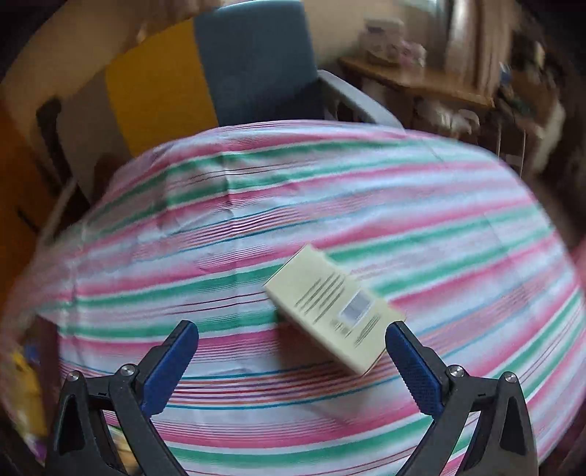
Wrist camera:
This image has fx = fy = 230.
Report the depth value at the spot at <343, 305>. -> I'd say 15.1 centimeters.
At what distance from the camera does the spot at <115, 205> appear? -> It's roughly 30.6 centimeters from the lens.
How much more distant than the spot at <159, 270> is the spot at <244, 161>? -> About 4.5 centimeters further away.
